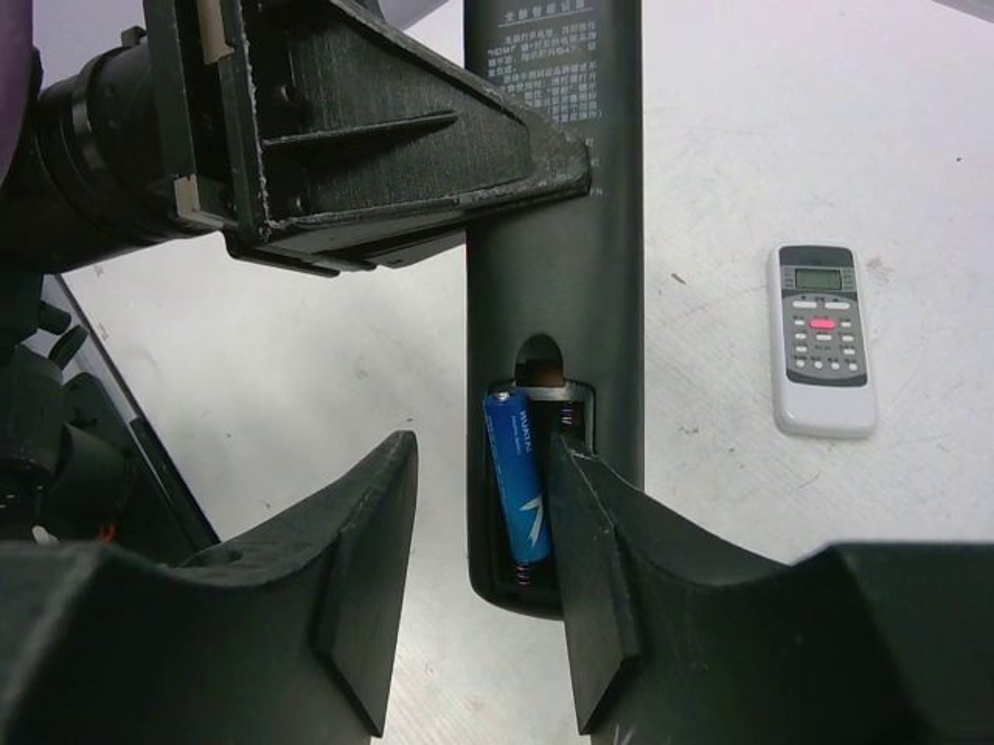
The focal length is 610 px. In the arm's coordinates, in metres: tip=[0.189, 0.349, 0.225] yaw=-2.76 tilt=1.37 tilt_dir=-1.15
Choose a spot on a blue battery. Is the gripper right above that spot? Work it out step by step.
Blue battery: at (505, 410)
Going straight down, the gripper lands at: (484, 452)
Error right in the image ≈ 0.007 m
Error up in the image ≈ 0.007 m
Image right, in the arm's axes = (cos(yaw), sin(yaw)) = (cos(-2.76), sin(-2.76)) = (-0.928, -0.372)
Image up, in the arm's axes = (-sin(yaw), cos(yaw)) = (0.372, -0.928)
Move = error right × image right + error up × image up = 0.007 × (-0.928, -0.372) + 0.007 × (0.372, -0.928) = (-0.004, -0.009) m
Target = tip + move = (0.189, 0.349) + (-0.004, -0.009) = (0.185, 0.340) m
Distance to move = √((-0.004)² + (-0.009)²) = 0.010 m
Lined up (within 0.02 m)? 0.010 < 0.02, so yes
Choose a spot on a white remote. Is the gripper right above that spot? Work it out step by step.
White remote: at (823, 376)
Going straight down, the gripper lands at: (484, 452)
Error right in the image ≈ 0.166 m
Error up in the image ≈ 0.115 m
Image right, in the arm's axes = (cos(yaw), sin(yaw)) = (cos(-2.76), sin(-2.76)) = (-0.928, -0.372)
Image up, in the arm's axes = (-sin(yaw), cos(yaw)) = (0.372, -0.928)
Move = error right × image right + error up × image up = 0.166 × (-0.928, -0.372) + 0.115 × (0.372, -0.928) = (-0.111, -0.168) m
Target = tip + move = (0.189, 0.349) + (-0.111, -0.168) = (0.078, 0.181) m
Distance to move = √((-0.111)² + (-0.168)²) = 0.201 m
Lined up (within 0.02 m)? 0.201 ≥ 0.02, so no
